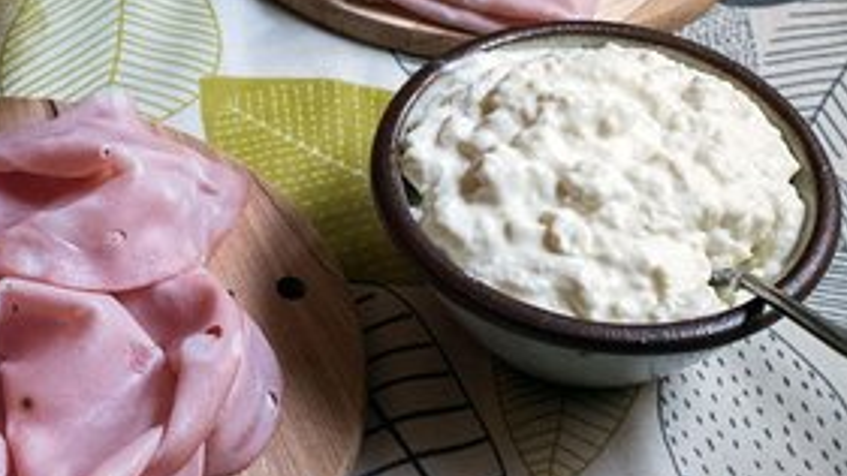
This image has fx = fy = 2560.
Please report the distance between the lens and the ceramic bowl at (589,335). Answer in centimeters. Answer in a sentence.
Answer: I'd say 80.5 centimetres.
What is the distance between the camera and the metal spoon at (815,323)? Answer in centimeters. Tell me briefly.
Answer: 79.6 centimetres.
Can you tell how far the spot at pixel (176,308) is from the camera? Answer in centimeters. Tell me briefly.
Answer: Roughly 85.0 centimetres from the viewpoint.
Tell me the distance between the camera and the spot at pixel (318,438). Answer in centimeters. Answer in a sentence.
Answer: I'd say 85.2 centimetres.
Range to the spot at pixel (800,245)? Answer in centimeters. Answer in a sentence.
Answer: Its depth is about 82.6 centimetres.
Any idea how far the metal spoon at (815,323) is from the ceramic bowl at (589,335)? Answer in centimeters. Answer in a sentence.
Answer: That's roughly 6.9 centimetres.
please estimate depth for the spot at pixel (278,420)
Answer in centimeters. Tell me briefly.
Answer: 85.5 centimetres from the camera.
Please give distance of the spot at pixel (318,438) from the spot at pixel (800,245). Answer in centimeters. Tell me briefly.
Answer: Straight line: 16.9 centimetres.
